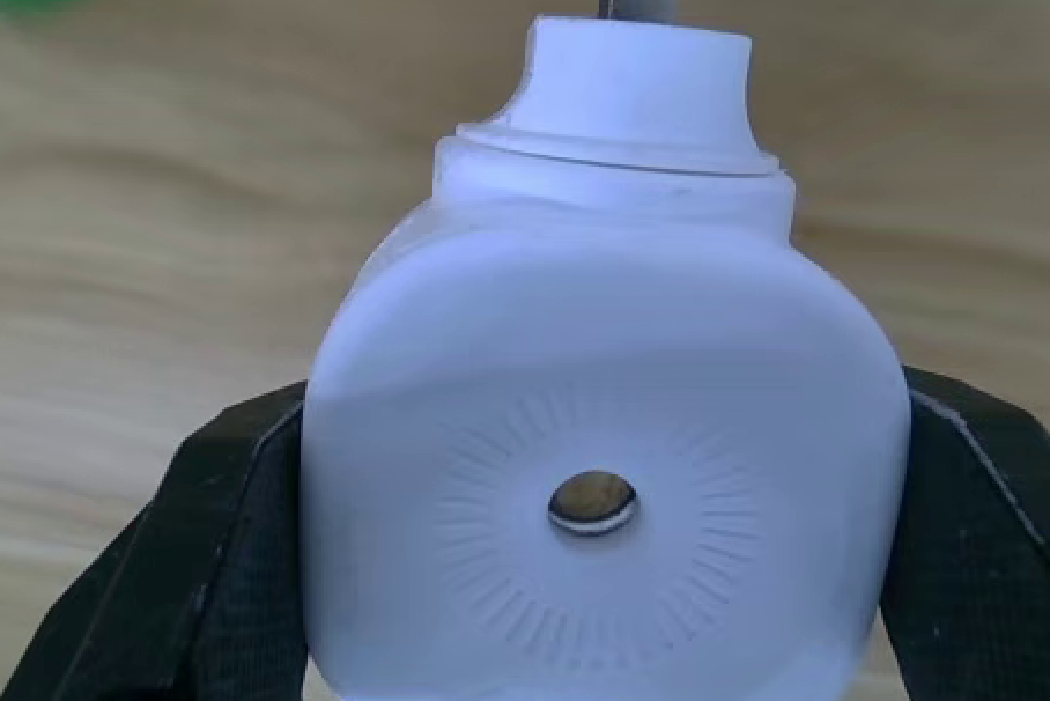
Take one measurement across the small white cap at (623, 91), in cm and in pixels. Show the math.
Real span ≈ 1.2 cm
Opposite edges: (615, 163), (631, 25)
Span in pixels = √((631 - 615)² + (163 - 25)²) = 139 px
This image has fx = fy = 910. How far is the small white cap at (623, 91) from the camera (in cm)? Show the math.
Depth = focal length · real span / span in pixels = 910 · 1.2 / 139 = 7.9 cm
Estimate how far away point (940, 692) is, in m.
0.08
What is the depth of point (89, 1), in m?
0.13
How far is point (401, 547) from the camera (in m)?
0.08
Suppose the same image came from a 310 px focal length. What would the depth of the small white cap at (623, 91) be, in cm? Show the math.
Depth = focal length · real span / span in pixels = 310 · 1.2 / 139 = 2.7 cm
